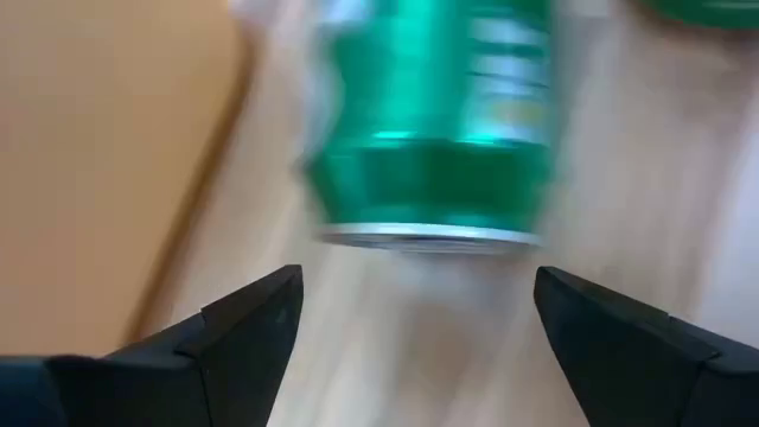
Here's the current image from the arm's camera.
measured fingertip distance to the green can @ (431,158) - 1.8 inches.
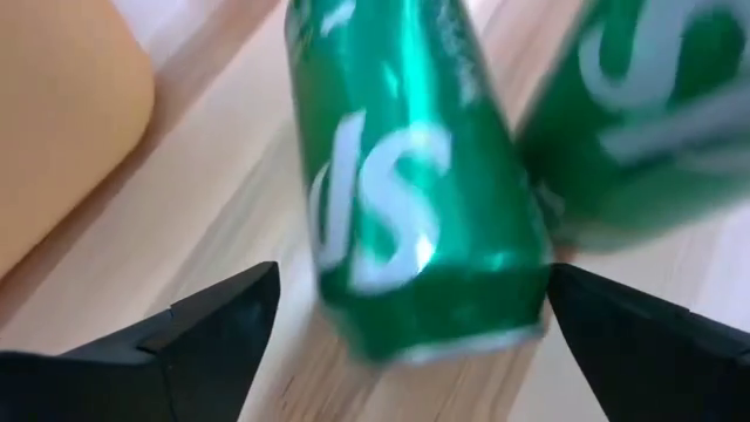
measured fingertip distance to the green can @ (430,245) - 1.2 inches.
